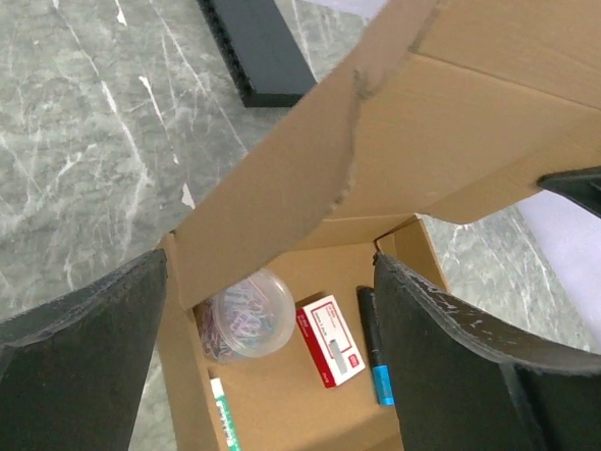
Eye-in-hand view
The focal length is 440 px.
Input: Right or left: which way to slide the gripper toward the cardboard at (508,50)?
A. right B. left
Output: A
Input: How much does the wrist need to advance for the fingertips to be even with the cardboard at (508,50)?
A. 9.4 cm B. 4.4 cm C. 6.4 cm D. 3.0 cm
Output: A
